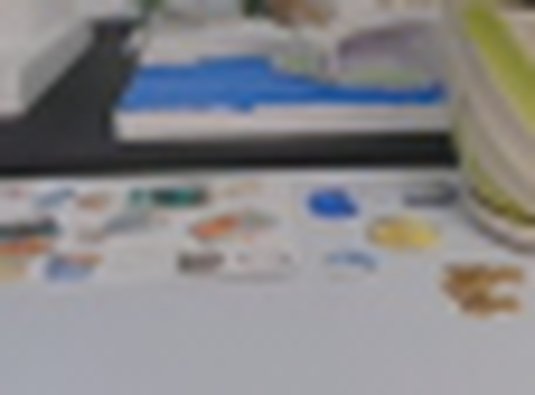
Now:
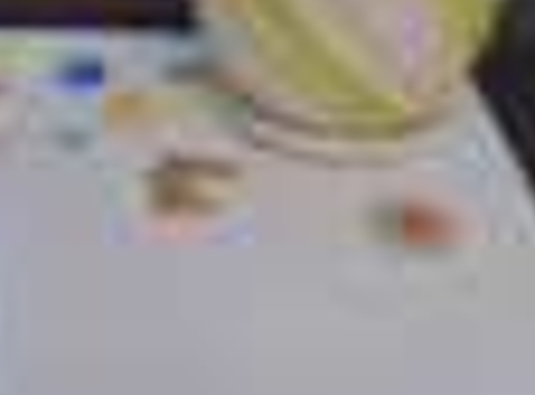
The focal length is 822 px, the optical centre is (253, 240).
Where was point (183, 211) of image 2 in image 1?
[489, 311]
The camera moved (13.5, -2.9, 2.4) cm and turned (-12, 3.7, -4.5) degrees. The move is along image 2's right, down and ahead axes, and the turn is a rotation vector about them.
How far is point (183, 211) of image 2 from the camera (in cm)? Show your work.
Same point in image 1: (489, 311)
Lens distortion: too large to triangulate
Depth by eye ~ 41.0 cm
